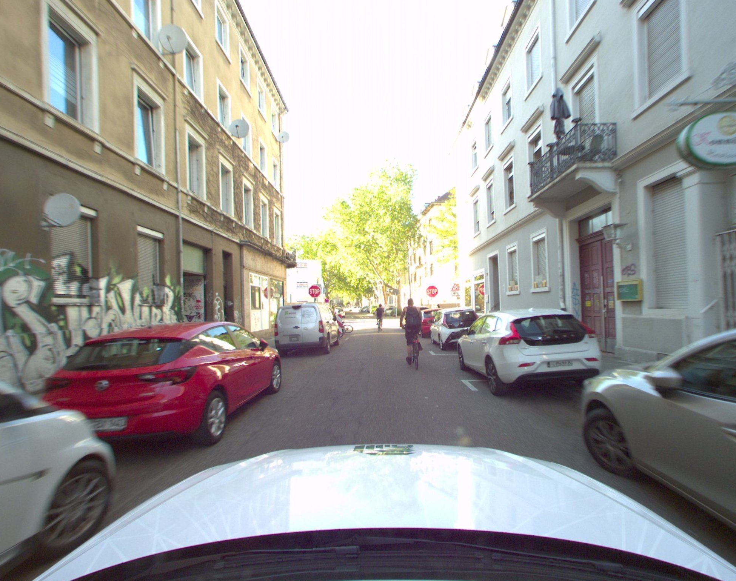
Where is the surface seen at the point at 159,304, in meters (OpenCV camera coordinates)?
(-6.03, 0.43, 10.79)

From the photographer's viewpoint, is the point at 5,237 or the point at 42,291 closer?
the point at 5,237

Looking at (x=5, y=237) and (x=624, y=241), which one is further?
(x=624, y=241)

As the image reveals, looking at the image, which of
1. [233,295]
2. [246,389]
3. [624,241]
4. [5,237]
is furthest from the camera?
[233,295]

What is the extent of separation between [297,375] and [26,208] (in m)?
5.92

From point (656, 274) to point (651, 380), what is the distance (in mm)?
6554

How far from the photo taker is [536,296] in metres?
13.1

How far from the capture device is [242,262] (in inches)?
662

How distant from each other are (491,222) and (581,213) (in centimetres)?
795

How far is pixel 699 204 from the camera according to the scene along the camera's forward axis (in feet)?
20.8

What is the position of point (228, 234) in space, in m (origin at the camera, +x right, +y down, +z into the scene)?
(-5.76, -2.27, 15.44)

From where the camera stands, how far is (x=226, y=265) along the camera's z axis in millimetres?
15873

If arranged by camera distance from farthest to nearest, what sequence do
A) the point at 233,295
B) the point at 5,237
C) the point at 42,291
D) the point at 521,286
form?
the point at 233,295, the point at 521,286, the point at 42,291, the point at 5,237

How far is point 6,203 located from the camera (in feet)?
21.1

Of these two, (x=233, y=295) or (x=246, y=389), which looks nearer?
(x=246, y=389)

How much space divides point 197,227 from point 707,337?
1352 centimetres

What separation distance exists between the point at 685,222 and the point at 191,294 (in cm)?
1442

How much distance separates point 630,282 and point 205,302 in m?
13.3

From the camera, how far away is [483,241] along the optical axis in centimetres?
1939

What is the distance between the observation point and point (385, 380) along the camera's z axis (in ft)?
24.7

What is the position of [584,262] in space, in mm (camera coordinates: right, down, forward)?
(6364, -794, 10582)

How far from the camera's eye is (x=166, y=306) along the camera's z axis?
35.7ft

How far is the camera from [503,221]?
53.9ft
